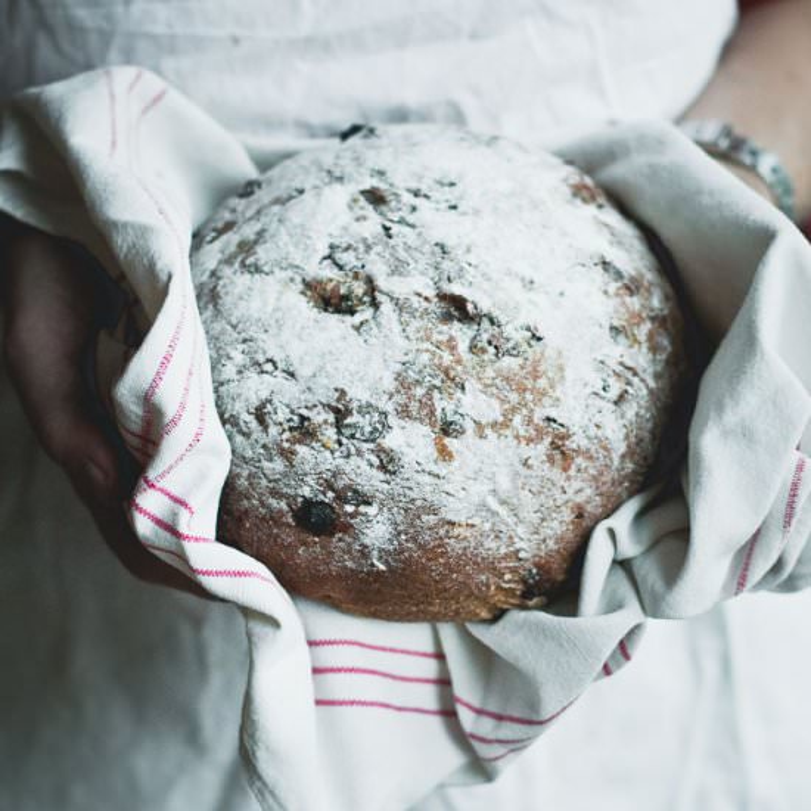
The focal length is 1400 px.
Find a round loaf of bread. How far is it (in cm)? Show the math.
Pixel: (431, 369)
Edges: (426, 126), (435, 617)
Apparent size = sqrt((435 - 426)^2 + (617 - 126)^2) = 491 px
Physical size ≈ 19.0 cm
Depth = focal length * physical size / apparent size = 1400 * 19.0 / 491 = 54.2 cm
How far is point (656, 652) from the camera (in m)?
0.691
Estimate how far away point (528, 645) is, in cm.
54.8
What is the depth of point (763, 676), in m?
0.695
